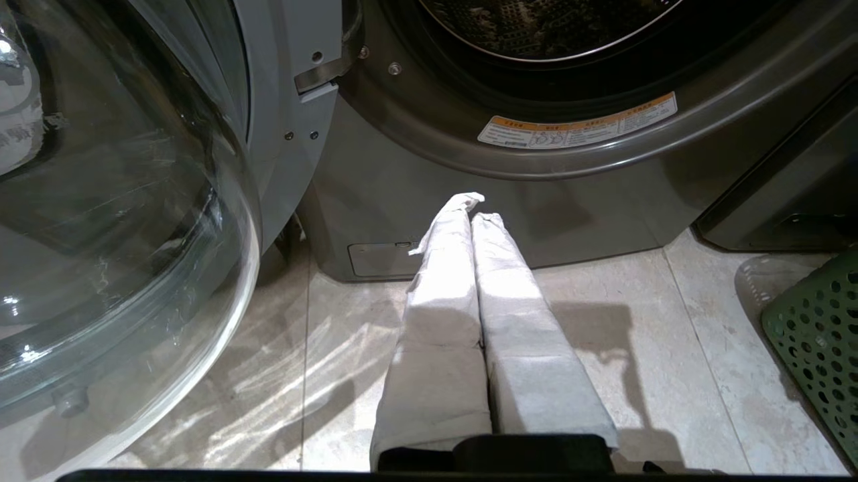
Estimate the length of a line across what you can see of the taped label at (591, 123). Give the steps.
Actual size ≈ 24.1 cm
Edges: (478, 139), (676, 112)
Apparent size = sqrt((676 - 478)^2 + (139 - 112)^2) = 200 px
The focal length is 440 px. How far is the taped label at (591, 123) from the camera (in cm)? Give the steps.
Distance = focal length * actual size / apparent size = 440 * 24.1 / 200 = 53.0 cm
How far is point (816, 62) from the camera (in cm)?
45.6
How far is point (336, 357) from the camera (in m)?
0.70
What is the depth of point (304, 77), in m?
0.30
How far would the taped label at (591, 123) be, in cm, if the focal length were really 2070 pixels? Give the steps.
Distance = focal length * actual size / apparent size = 2070 * 24.1 / 200 = 249.4 cm
